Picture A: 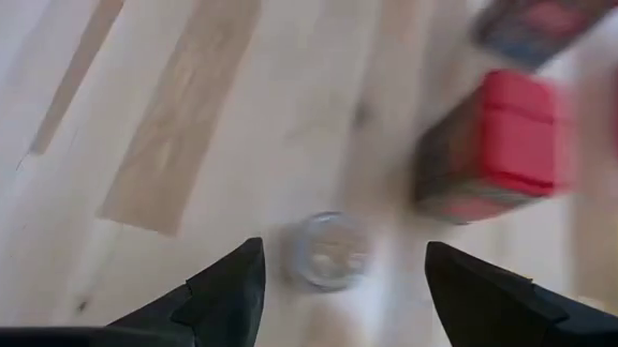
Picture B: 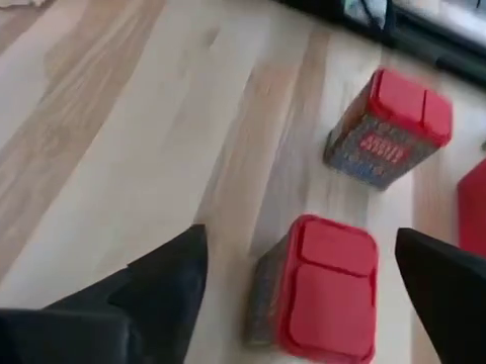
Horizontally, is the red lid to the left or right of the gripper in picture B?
right
